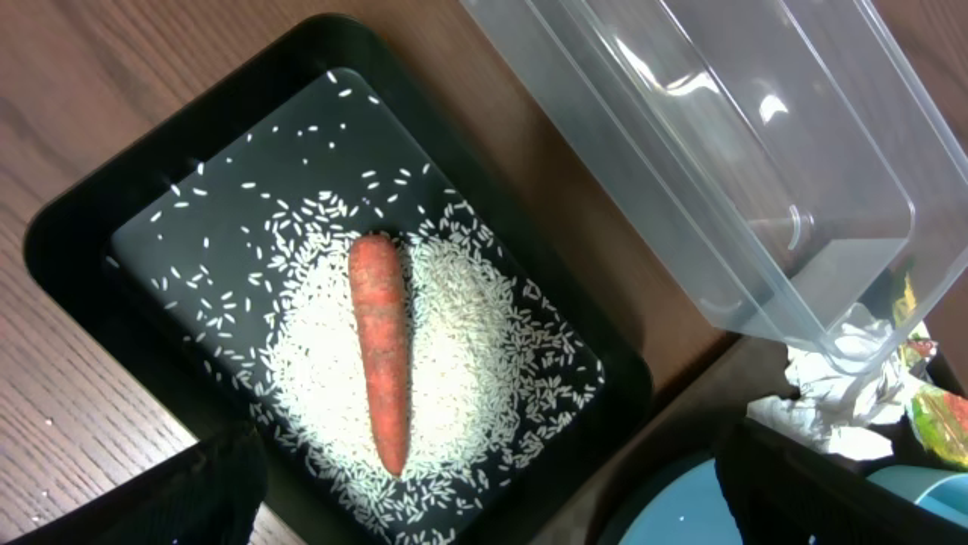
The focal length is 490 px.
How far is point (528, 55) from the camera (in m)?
0.269
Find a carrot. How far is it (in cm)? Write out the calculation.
Position in the image: (374, 264)
Endpoints: (370, 235), (400, 473)
Span in the image = √((400 − 370)² + (473 − 235)²) = 240 px
Actual span ≈ 13.0 cm
Depth = focal length × actual span ÷ span in the image = 490 × 13.0 ÷ 240 = 26.5 cm
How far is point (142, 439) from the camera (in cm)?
25.3
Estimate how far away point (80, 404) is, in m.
0.246
